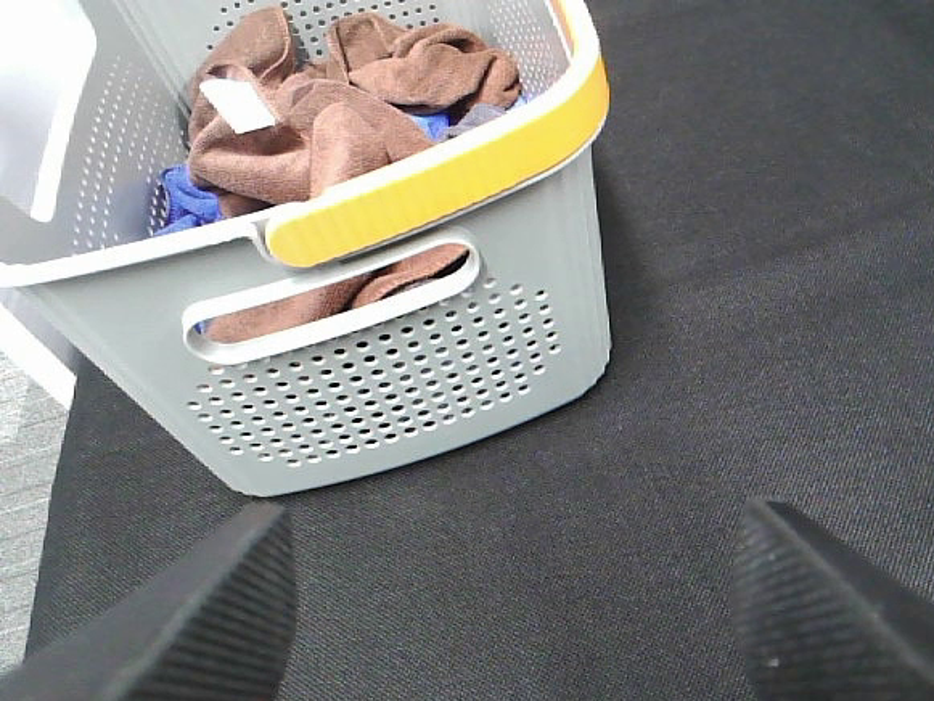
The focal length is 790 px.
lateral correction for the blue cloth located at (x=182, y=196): left by 19.7 centimetres
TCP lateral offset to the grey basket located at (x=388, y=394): left by 5.6 centimetres
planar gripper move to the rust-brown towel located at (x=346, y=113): left by 8.1 centimetres, then up by 4.1 centimetres
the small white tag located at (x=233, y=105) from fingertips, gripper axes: left by 13.3 centimetres, then up by 4.6 centimetres, then forward by 31.2 centimetres
